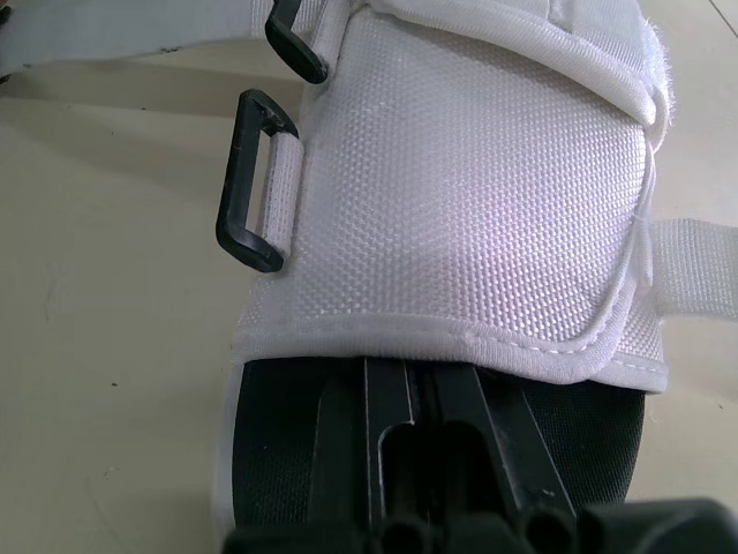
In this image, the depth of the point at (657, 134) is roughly 4.1 inches.
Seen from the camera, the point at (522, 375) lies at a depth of 2.8 inches.
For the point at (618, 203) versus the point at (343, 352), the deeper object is the point at (618, 203).
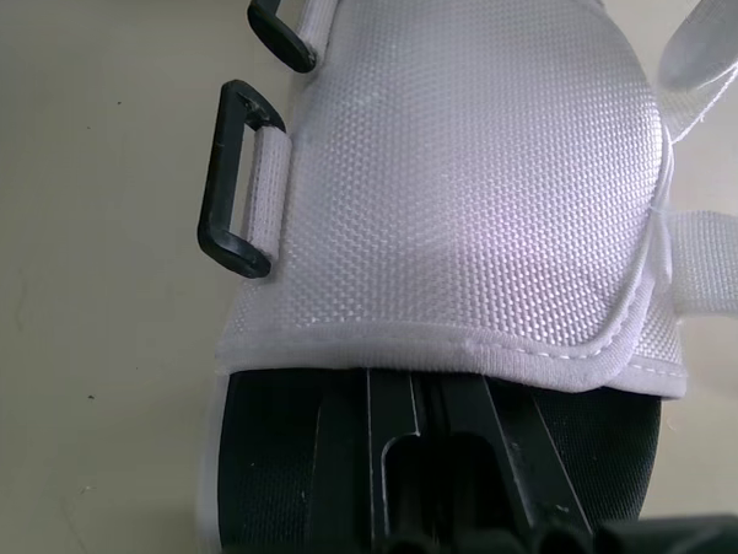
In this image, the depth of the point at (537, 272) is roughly 3.0 inches.
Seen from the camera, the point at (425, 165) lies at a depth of 3.1 inches.
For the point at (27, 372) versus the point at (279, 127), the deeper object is the point at (27, 372).
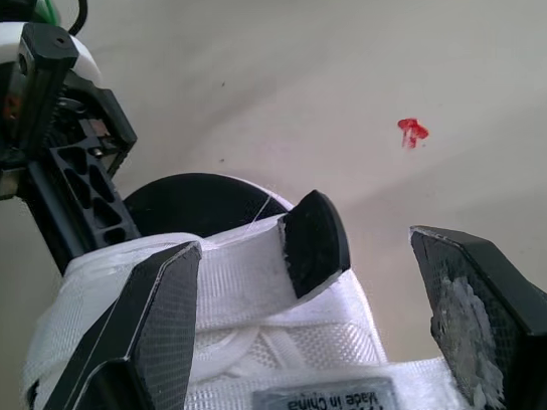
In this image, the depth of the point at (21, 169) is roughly 5.4 inches.
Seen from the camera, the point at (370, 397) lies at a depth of 3.9 inches.
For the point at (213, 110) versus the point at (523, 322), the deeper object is the point at (213, 110).
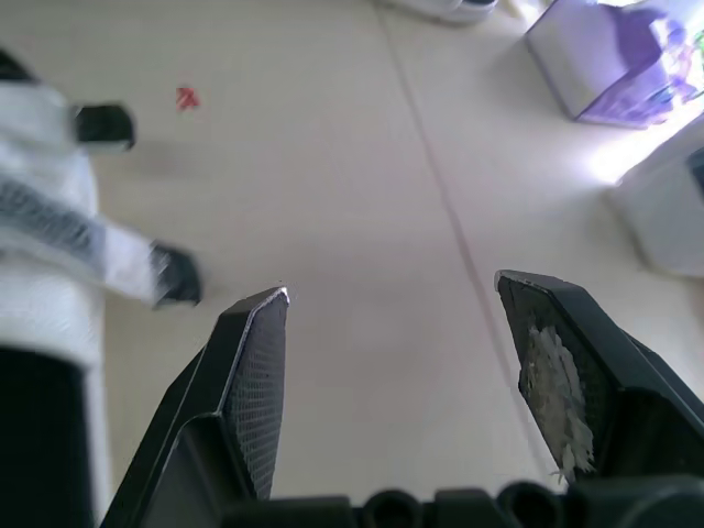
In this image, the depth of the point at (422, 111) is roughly 12.4 inches.
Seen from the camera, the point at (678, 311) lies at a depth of 14.0 inches.
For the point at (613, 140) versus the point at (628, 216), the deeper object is the point at (613, 140).
